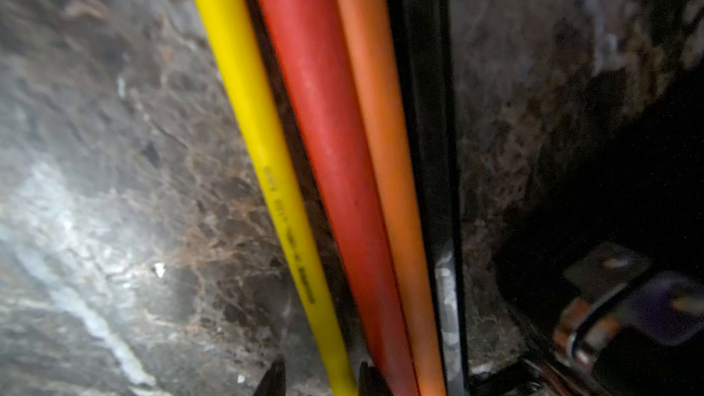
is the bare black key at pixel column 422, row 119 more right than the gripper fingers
yes
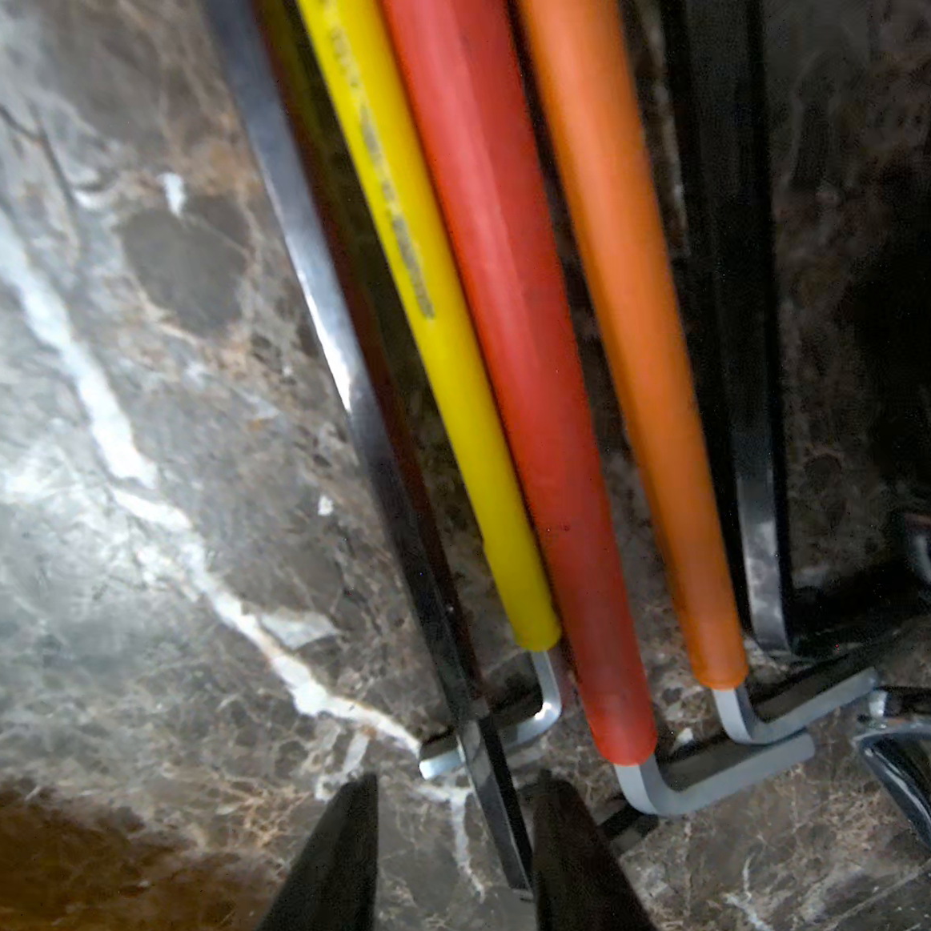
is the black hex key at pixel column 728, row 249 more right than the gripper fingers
yes
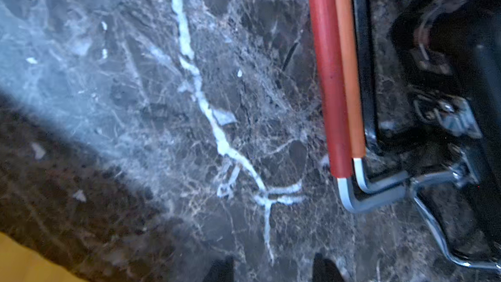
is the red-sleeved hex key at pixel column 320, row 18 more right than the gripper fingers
yes
